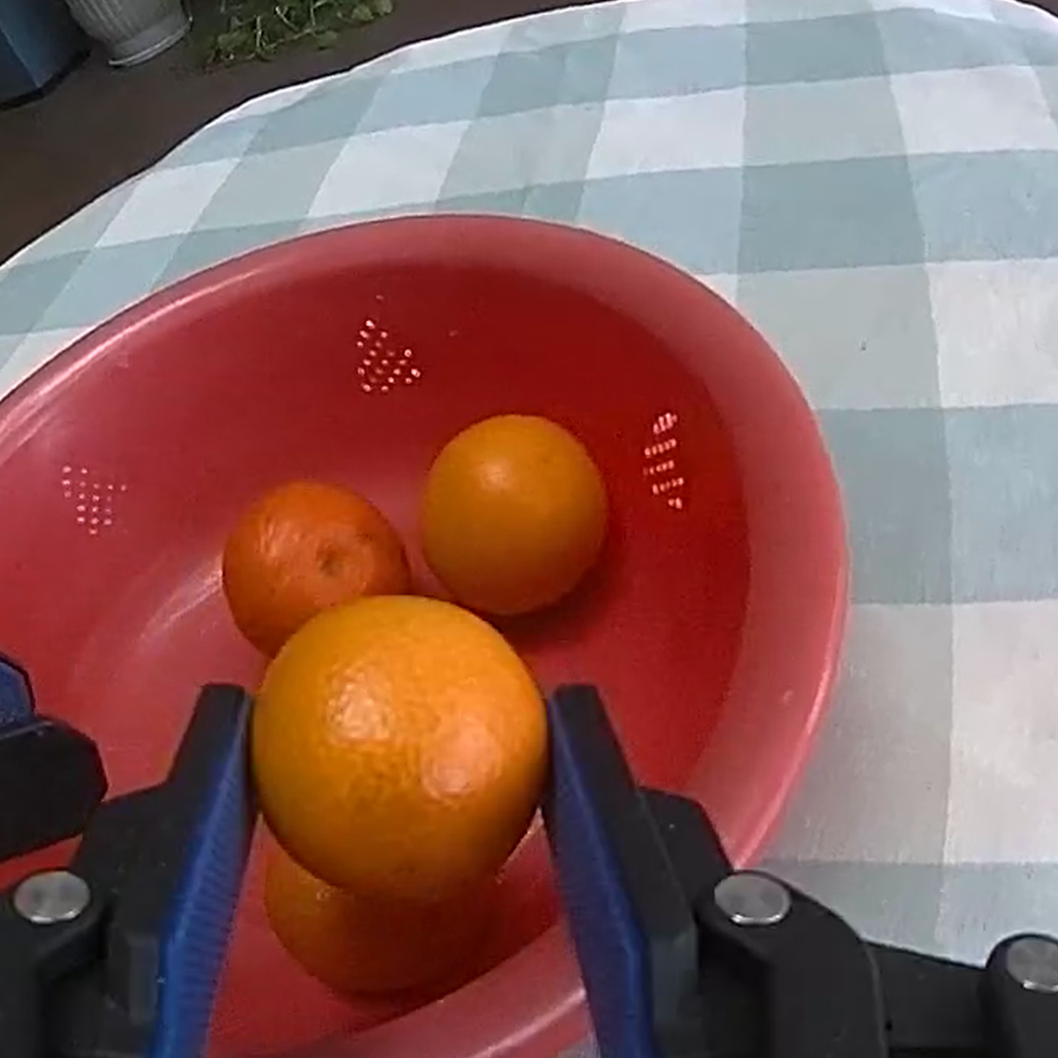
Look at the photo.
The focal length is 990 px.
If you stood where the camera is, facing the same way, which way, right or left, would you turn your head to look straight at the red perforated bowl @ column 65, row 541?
Left
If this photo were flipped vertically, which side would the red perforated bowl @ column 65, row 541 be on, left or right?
Left
